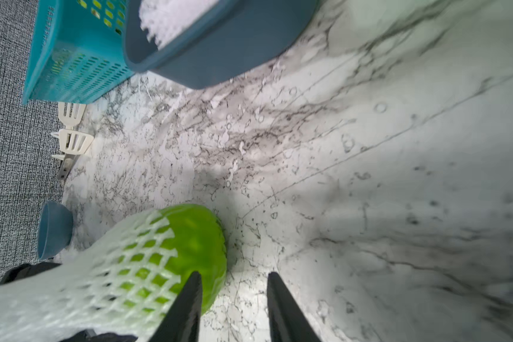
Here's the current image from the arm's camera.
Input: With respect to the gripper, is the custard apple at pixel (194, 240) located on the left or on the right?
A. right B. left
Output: B
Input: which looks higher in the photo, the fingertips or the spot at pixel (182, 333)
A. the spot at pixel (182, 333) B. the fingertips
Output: B
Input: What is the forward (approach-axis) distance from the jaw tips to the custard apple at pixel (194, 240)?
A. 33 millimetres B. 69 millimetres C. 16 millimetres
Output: A
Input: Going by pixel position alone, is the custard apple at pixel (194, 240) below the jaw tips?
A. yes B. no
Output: B
